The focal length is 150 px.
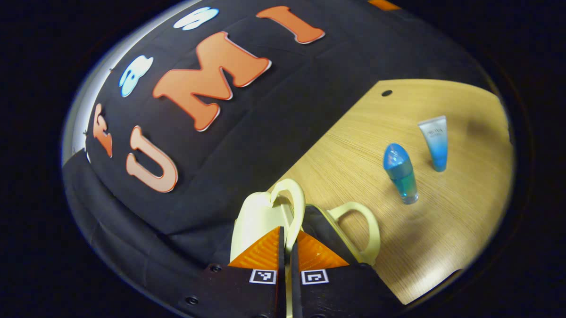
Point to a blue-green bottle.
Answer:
(400, 173)

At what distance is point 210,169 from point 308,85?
0.595 metres

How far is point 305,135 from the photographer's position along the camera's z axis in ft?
2.177

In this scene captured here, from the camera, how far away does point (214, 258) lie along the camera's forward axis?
0.746 meters

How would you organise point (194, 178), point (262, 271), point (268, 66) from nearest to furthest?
point (262, 271) < point (268, 66) < point (194, 178)

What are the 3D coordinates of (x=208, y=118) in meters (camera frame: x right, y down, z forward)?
(-0.298, -0.186, 0.531)

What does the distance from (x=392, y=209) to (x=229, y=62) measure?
73.0cm

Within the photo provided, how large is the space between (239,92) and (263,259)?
0.595m

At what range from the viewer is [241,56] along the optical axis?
0.438 m

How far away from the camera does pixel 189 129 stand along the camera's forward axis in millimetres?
526

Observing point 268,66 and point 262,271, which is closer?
point 262,271

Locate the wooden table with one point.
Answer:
(456, 237)

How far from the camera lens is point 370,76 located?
0.551 m

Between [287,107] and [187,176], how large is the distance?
1.894ft

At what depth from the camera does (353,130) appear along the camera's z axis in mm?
537

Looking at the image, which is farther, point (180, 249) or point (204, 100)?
point (180, 249)

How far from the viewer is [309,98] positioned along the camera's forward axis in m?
0.585

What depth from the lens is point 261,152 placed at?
0.660 m

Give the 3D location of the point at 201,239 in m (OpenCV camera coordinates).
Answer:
(-0.527, 0.574, 0.726)
